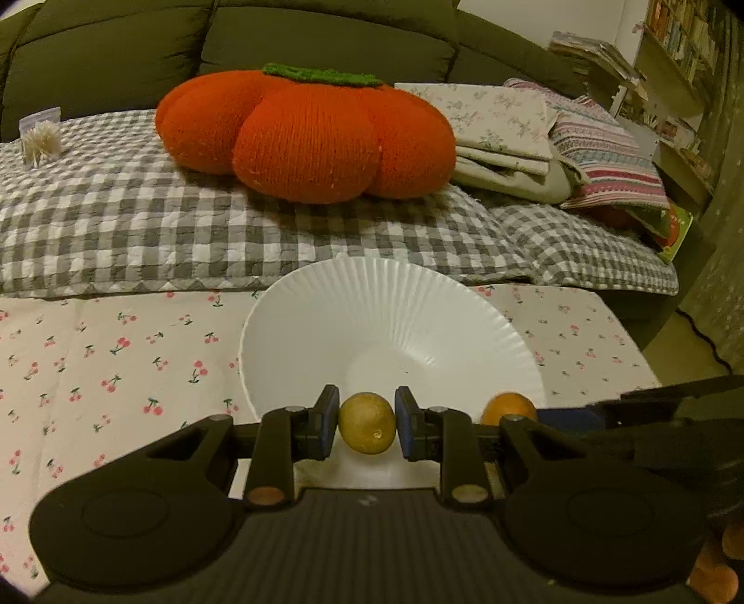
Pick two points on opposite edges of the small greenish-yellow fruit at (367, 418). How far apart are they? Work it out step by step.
Real size ≈ 2.7 cm
Opposite edges: (367, 392), (367, 455)
Apparent size = 455 - 392 = 63 px
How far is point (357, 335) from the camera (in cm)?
27.1
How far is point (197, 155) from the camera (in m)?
0.263
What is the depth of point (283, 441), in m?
0.084
